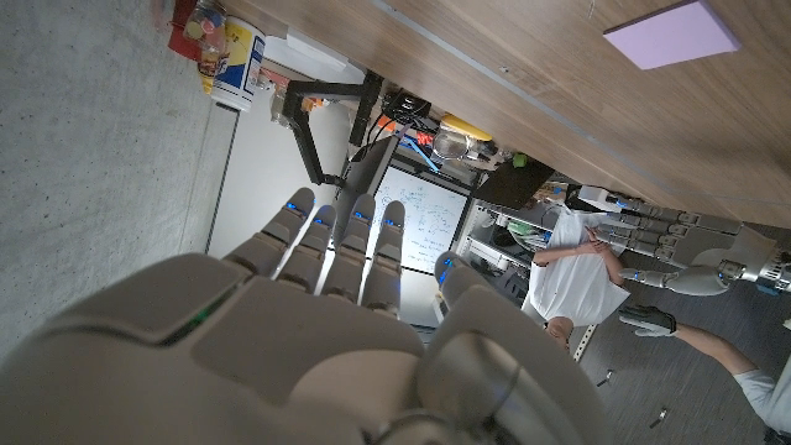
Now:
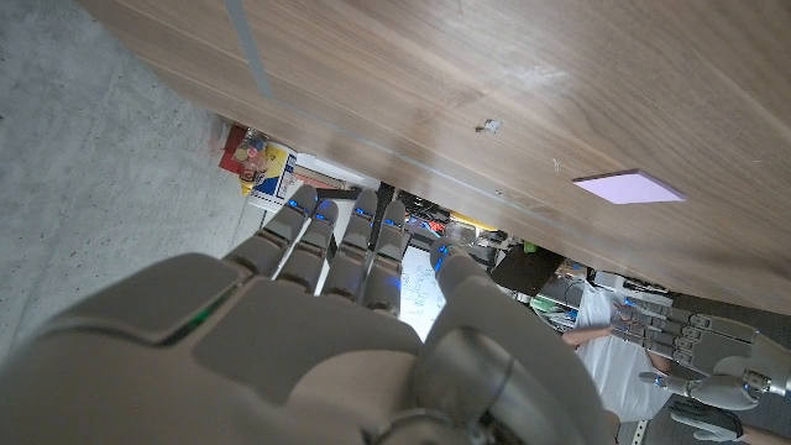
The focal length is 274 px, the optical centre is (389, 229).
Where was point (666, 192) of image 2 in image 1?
[721, 36]
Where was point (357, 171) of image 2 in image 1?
[340, 52]
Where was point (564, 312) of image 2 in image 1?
[538, 234]
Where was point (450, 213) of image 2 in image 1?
[442, 118]
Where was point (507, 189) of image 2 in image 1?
[517, 63]
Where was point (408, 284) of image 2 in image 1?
hidden
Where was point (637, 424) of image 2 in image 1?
[586, 328]
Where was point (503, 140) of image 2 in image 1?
out of view
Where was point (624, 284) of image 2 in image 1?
[607, 198]
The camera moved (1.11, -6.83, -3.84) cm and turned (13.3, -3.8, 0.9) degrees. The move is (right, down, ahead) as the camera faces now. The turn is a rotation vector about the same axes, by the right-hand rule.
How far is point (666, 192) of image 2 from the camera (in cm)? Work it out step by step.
In image 1: (721, 36)
Lens distortion: small, but non-square pixels can throw off triangulation
Depth: about 29.2 cm
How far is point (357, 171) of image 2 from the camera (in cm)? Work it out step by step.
In image 1: (340, 52)
Lens distortion: small, but non-square pixels can throw off triangulation
Depth: about 72.2 cm
